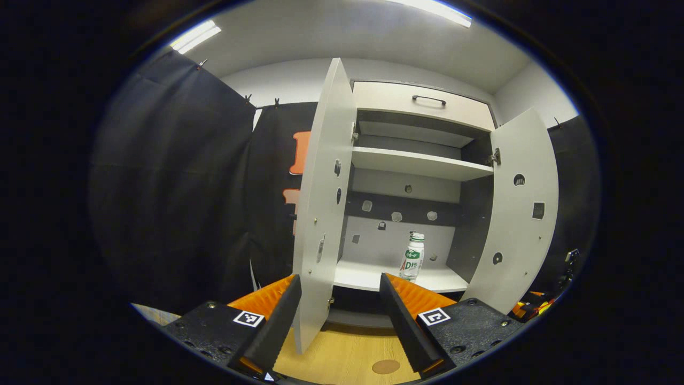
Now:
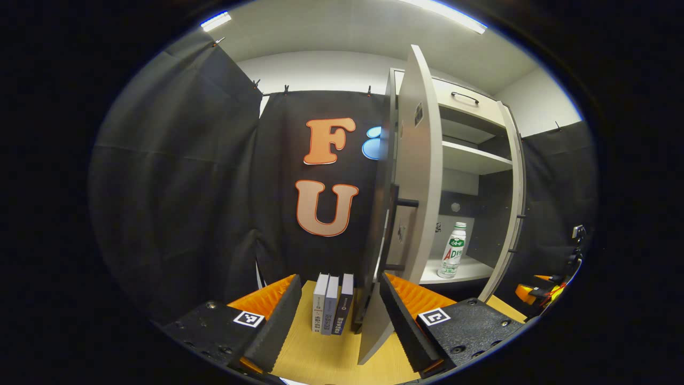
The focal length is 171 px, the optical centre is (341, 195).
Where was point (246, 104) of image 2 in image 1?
[238, 119]
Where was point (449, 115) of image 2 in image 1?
[409, 120]
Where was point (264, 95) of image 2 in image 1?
[257, 108]
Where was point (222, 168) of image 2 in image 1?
[218, 179]
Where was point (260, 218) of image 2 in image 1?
[253, 222]
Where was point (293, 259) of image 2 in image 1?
[283, 259]
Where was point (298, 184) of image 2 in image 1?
[285, 192]
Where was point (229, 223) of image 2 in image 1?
[225, 226]
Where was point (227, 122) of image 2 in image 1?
[221, 138]
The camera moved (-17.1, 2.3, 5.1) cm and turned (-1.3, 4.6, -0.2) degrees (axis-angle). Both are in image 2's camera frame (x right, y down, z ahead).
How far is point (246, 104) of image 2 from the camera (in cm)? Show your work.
Same point in image 1: (238, 119)
Lens distortion: too large to triangulate
Estimated depth ~ 72.8 cm
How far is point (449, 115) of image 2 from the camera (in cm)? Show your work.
Same point in image 1: (409, 120)
Lens distortion: too large to triangulate
Estimated depth ~ 42.2 cm
